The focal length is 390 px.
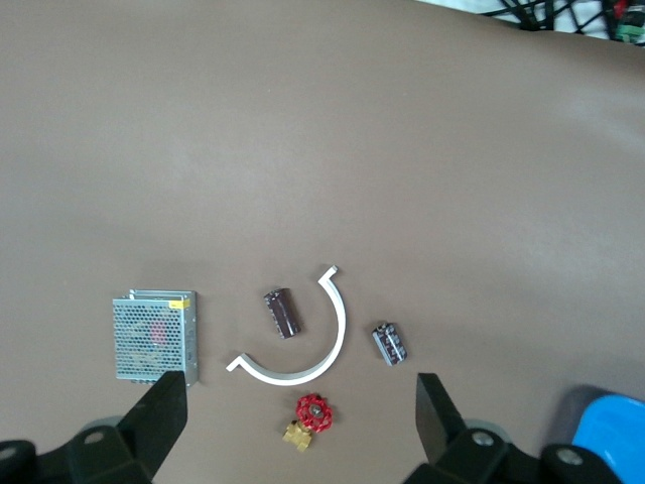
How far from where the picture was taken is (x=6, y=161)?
561 mm

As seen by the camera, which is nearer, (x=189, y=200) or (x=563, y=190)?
(x=563, y=190)

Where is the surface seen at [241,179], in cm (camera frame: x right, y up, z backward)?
(-11.3, 8.9, -52.5)

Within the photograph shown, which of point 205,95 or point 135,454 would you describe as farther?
point 205,95

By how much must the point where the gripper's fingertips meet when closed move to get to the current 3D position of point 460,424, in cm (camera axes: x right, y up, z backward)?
(5.1, 0.9, 4.8)

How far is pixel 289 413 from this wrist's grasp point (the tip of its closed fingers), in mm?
415

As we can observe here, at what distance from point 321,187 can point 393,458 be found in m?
0.380

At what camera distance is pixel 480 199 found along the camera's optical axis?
19.43 inches

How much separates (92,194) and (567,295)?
655 mm

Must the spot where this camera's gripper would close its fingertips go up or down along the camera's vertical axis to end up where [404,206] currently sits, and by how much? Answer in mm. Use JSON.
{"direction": "up", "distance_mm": 114}

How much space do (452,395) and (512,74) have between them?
418mm

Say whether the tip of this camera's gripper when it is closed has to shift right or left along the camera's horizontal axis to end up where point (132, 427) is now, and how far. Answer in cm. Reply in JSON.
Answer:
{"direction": "left", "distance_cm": 4.7}

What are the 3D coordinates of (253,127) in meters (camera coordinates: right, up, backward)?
(-0.096, 0.158, -0.519)

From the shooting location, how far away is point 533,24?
47.4 cm

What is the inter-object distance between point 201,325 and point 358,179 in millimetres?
296

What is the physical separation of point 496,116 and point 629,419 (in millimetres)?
418

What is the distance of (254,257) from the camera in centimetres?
53.1

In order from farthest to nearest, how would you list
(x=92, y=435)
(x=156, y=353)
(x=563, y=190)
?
(x=156, y=353), (x=563, y=190), (x=92, y=435)

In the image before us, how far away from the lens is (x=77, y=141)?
1.795 ft

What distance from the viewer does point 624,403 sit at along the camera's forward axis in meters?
0.461

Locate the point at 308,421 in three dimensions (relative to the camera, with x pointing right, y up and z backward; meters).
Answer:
(-0.021, -0.223, -0.494)

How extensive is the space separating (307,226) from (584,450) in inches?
17.30

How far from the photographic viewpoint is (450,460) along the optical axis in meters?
0.094

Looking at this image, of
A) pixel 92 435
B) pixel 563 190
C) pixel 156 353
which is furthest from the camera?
pixel 156 353

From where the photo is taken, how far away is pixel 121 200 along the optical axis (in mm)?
546

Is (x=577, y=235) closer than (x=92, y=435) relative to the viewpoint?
No

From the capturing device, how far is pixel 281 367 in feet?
1.764
